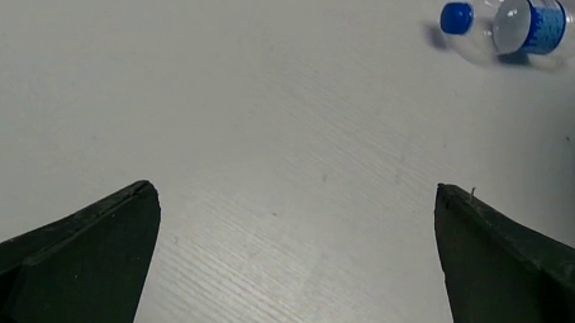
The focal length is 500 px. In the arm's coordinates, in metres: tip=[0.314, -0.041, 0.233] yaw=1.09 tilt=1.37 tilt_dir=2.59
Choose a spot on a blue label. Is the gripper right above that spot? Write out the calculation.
Blue label: pixel (547, 17)
Spot straight below the gripper: (206, 304)
Error right in the image ≈ 0.281 m
Error up in the image ≈ 0.263 m
Image right, in the arm's axes = (cos(yaw), sin(yaw)) = (cos(1.09), sin(1.09)) = (0.462, 0.887)
Image up, in the arm's axes = (-sin(yaw), cos(yaw)) = (-0.887, 0.462)
Move = error right × image right + error up × image up = 0.281 × (0.462, 0.887) + 0.263 × (-0.887, 0.462) = (-0.103, 0.371) m
Target = tip + move = (0.314, -0.041) + (-0.103, 0.371) = (0.211, 0.330) m
Distance to move = √((-0.103)² + 0.371²) = 0.385 m
Lined up (within 0.02 m)? 0.385 ≥ 0.02, so no
